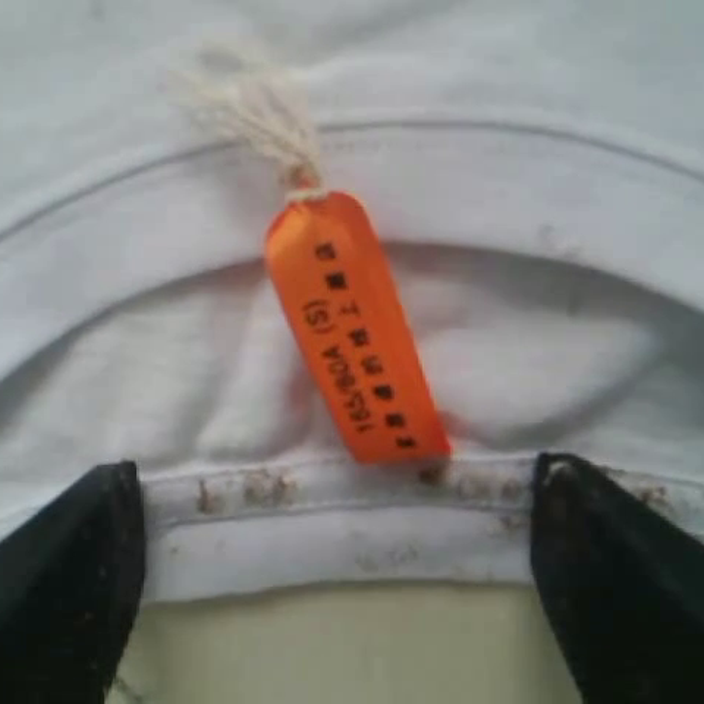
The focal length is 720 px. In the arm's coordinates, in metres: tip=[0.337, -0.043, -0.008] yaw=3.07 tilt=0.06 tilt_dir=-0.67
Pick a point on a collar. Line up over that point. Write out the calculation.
Collar: pixel (348, 522)
Going straight down, the gripper lands at: (340, 487)
Error right in the picture: about 0.001 m
Error up in the picture: about -0.007 m
Picture right, in the arm's axes = (cos(yaw), sin(yaw)) = (cos(3.07), sin(3.07)) = (-0.997, 0.072)
Picture up, in the arm's axes = (-sin(yaw), cos(yaw)) = (-0.072, -0.997)
Move = error right * picture right + error up * picture up = 0.001 * (-0.997, 0.072) + (-0.007) * (-0.072, -0.997) = (0.000, 0.007) m
Goal = tip + move = (0.337, -0.043) + (0.000, 0.007) = (0.337, -0.036) m
Distance to move = sqrt(0.000^2 + 0.007^2) = 0.007 m
Already lined up (within 0.02 m)? 0.007 < 0.02, so yes
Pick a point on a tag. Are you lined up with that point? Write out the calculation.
Tag: pixel (354, 330)
Going straight down, the gripper lands at: (340, 487)
Error right in the picture: about 0.002 m
Error up in the picture: about 0.032 m
Picture right, in the arm's axes = (cos(yaw), sin(yaw)) = (cos(3.07), sin(3.07)) = (-0.997, 0.072)
Picture up, in the arm's axes = (-sin(yaw), cos(yaw)) = (-0.072, -0.997)
Move = error right * picture right + error up * picture up = 0.002 * (-0.997, 0.072) + 0.032 * (-0.072, -0.997) = (-0.004, -0.032) m
Goal = tip + move = (0.337, -0.043) + (-0.004, -0.032) = (0.333, -0.075) m
Distance to move = sqrt((-0.004)^2 + (-0.032)^2) = 0.032 m
Lined up (within 0.02 m)? 0.032 >= 0.02, so no
